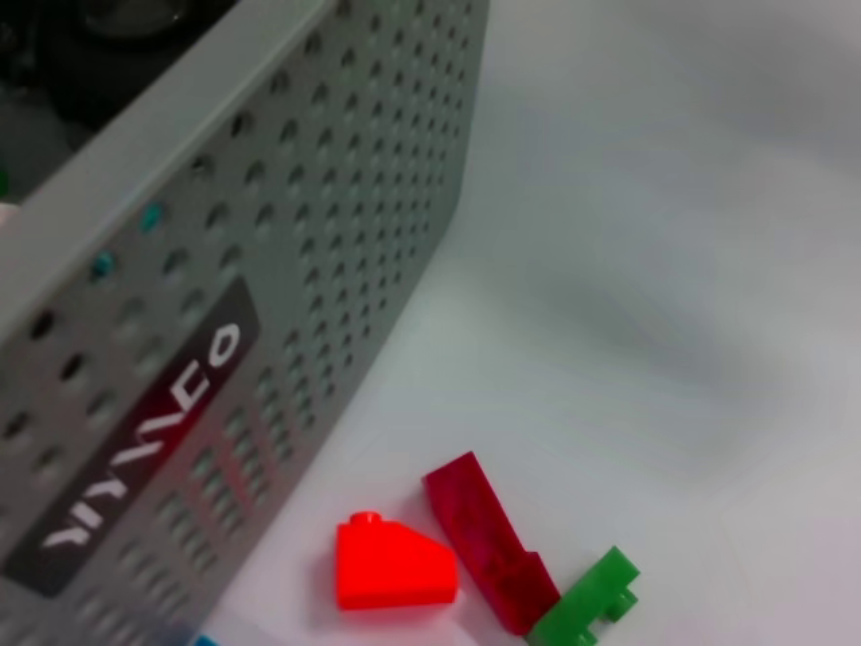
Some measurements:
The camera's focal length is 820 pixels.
grip width for the red block at 393,565: 2.2 cm.
the red block at 393,565 estimated length: 3.2 cm.
the red block at 393,565 range from camera: 21.4 cm.
